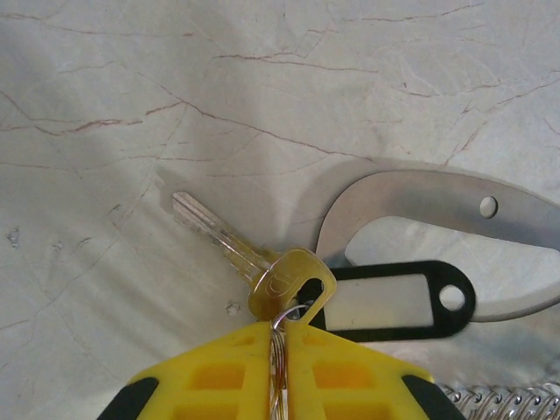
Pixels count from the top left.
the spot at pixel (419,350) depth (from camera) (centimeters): 12
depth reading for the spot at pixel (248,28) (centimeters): 9
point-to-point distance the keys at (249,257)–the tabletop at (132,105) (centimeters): 5
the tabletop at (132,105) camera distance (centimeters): 9
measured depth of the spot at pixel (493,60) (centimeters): 11
